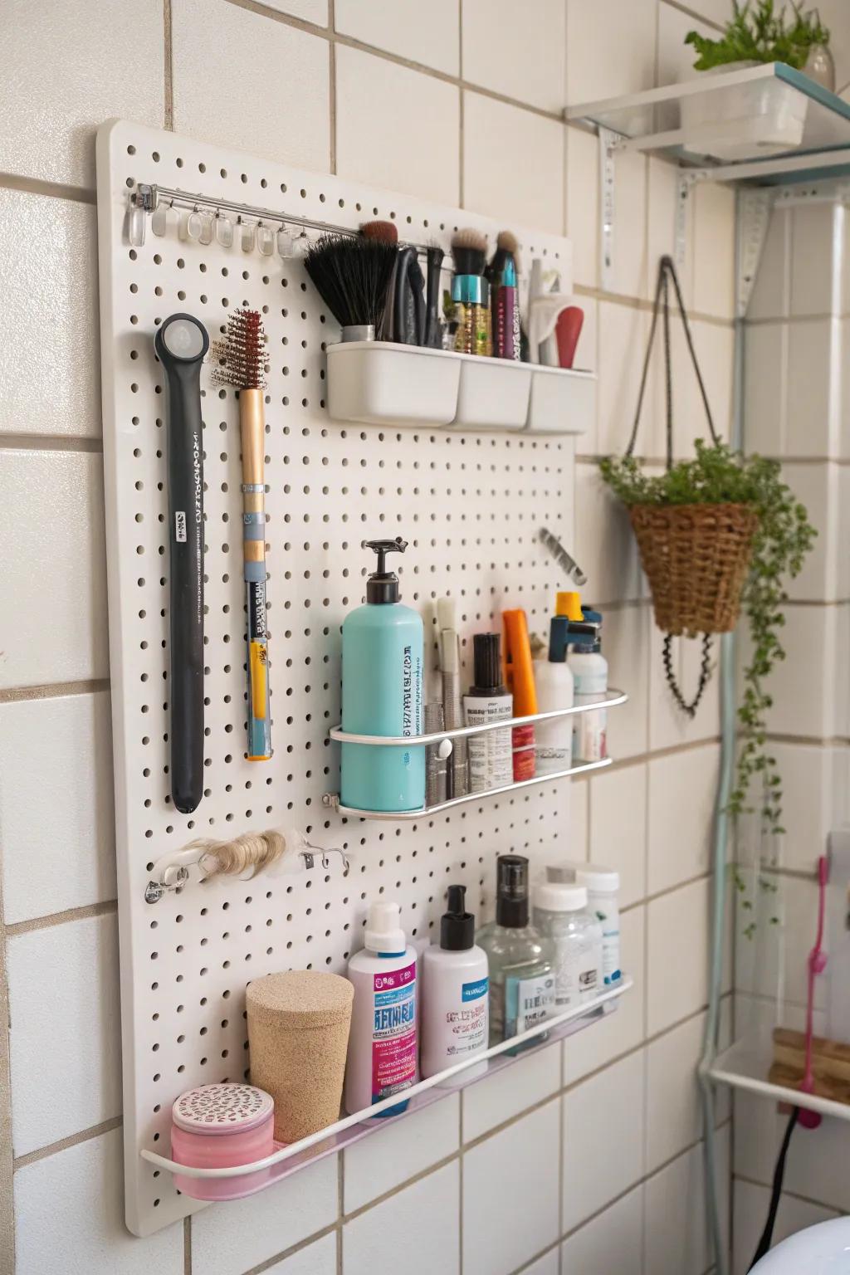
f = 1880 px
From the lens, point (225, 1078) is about 1.23 meters away.
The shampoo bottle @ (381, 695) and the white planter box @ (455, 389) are 0.22 meters apart.
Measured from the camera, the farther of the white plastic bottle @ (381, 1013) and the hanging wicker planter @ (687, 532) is the hanging wicker planter.
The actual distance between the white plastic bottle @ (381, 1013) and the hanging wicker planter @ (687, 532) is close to 0.47 meters.
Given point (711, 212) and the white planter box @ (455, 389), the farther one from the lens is point (711, 212).
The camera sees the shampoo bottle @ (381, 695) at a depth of 1.24 meters.
